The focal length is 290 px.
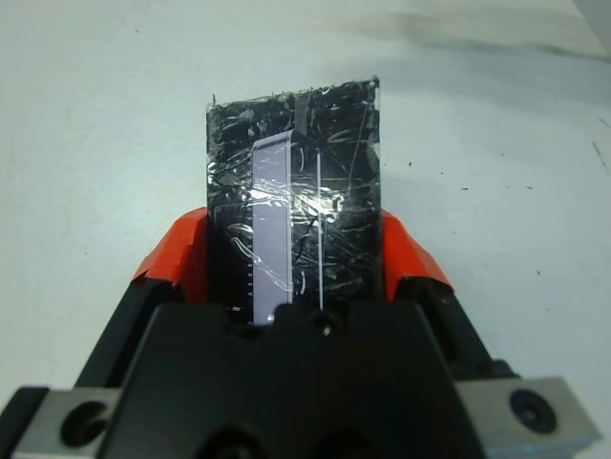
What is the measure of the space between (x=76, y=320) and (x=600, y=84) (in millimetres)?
356

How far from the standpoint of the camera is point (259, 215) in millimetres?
107

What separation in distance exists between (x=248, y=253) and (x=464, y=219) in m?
0.116

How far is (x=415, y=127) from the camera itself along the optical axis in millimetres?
176

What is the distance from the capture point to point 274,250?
0.340ft

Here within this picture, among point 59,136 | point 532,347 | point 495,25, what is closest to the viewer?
point 532,347

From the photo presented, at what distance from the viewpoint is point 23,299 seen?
134 mm

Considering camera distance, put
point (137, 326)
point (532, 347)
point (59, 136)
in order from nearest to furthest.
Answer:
point (137, 326) → point (532, 347) → point (59, 136)

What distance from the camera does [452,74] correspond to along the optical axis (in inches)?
7.70

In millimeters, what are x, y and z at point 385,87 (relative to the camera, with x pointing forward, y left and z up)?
(191, -65, 101)

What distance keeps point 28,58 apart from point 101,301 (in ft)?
0.698

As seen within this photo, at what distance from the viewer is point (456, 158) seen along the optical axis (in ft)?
0.542

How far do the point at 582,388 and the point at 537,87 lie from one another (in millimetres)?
187

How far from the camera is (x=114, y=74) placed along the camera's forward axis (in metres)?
0.199

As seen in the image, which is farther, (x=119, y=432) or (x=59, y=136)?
(x=59, y=136)

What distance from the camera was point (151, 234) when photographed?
147 millimetres

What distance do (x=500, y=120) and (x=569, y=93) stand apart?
0.213ft

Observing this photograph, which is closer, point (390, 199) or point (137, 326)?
point (137, 326)

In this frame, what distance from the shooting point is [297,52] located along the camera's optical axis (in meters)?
0.207

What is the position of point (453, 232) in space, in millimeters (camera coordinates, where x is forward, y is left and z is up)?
(146, -85, 4)

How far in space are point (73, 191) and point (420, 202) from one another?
0.625ft

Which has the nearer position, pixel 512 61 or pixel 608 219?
pixel 608 219

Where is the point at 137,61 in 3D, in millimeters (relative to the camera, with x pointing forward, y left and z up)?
(204, 107, 128)
